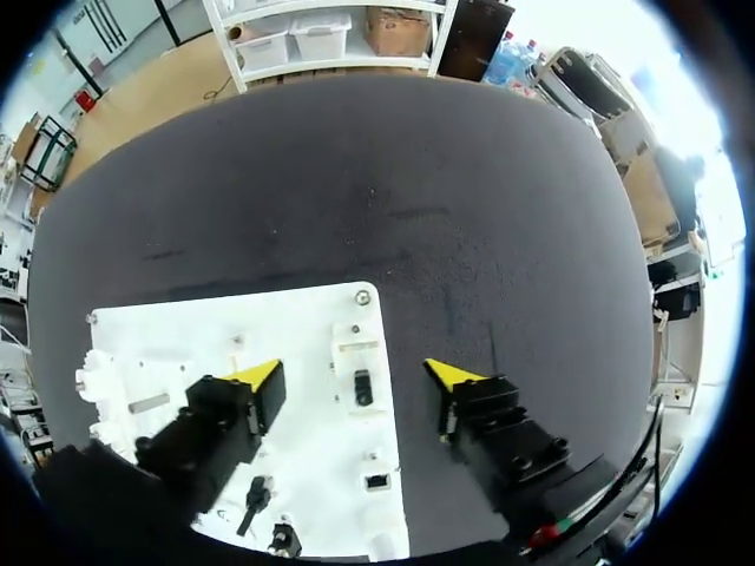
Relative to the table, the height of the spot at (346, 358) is 2.7 cm.
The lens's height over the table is 16.4 cm.
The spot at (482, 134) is 0.0 cm above the table.
